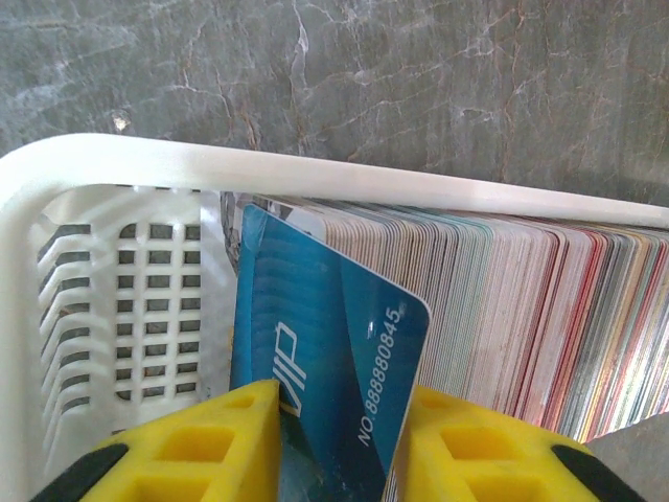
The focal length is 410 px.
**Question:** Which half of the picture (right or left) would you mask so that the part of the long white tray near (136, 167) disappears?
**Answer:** Left.

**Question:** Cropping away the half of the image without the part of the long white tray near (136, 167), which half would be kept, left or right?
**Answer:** Left.

